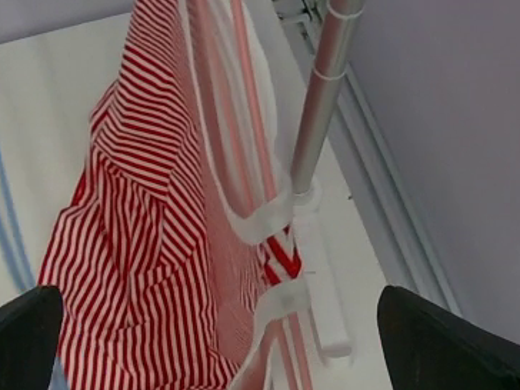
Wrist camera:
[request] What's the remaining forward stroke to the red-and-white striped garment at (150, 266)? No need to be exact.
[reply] 10 inches
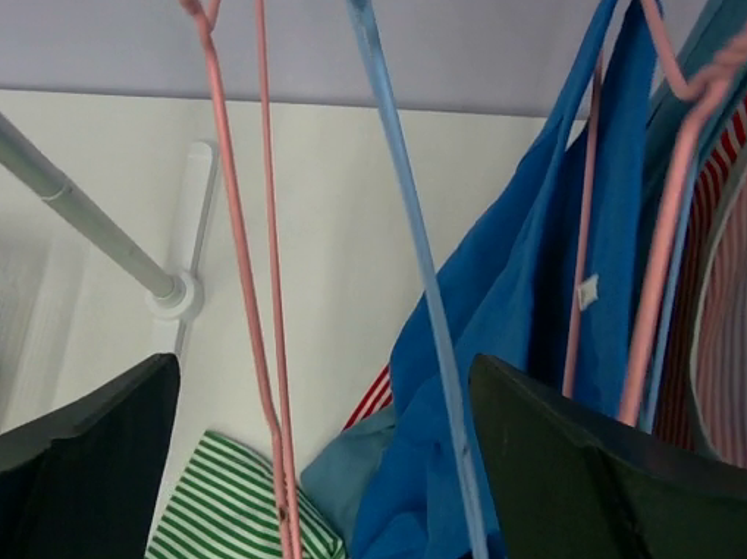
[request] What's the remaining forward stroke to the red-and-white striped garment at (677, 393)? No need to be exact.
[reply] 3 inches
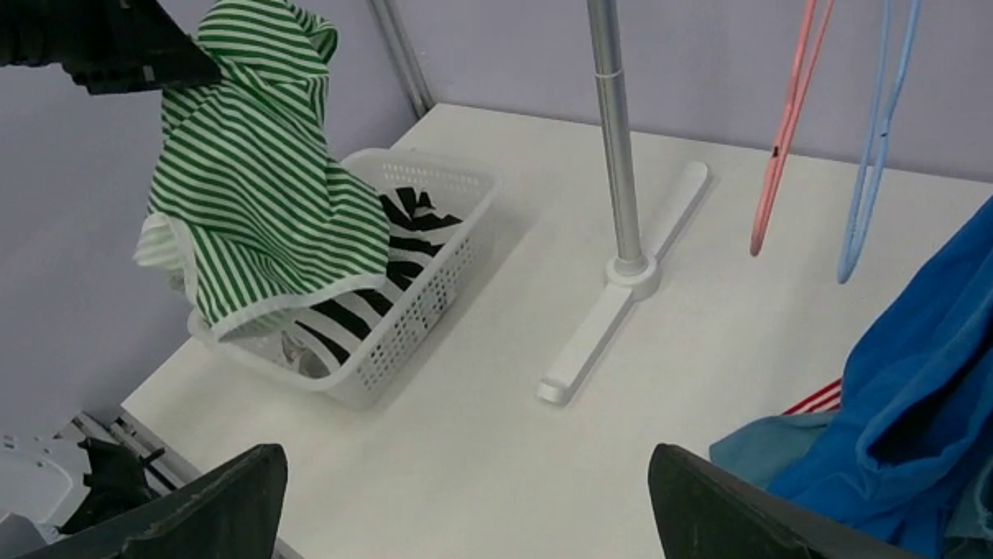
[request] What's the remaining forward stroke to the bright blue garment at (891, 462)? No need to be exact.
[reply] 4 inches
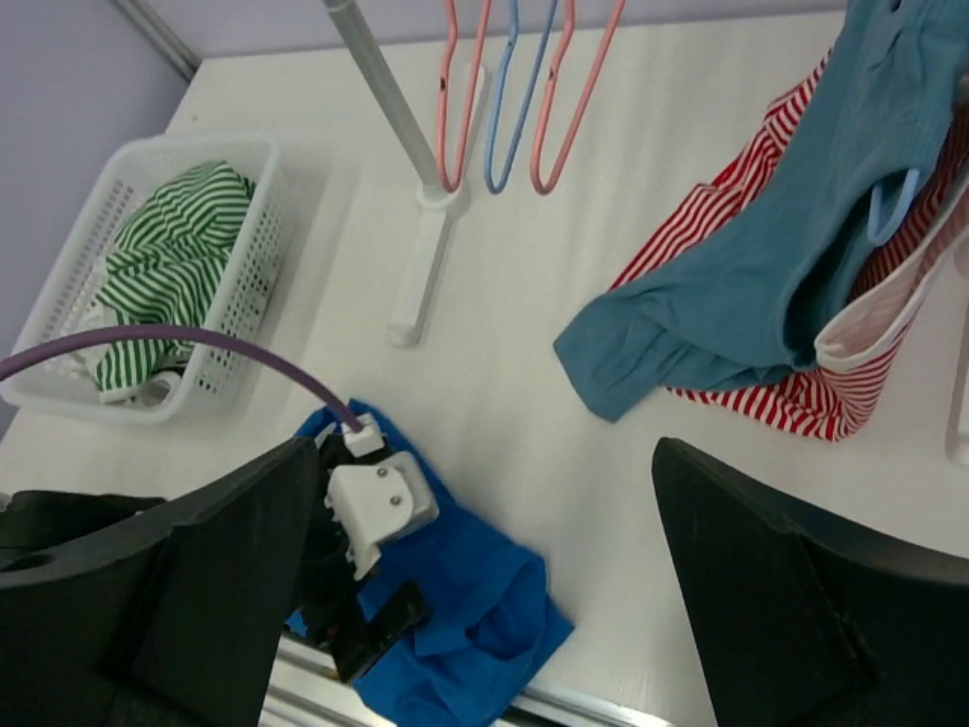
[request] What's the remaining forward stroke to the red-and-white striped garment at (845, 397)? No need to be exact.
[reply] 5 inches
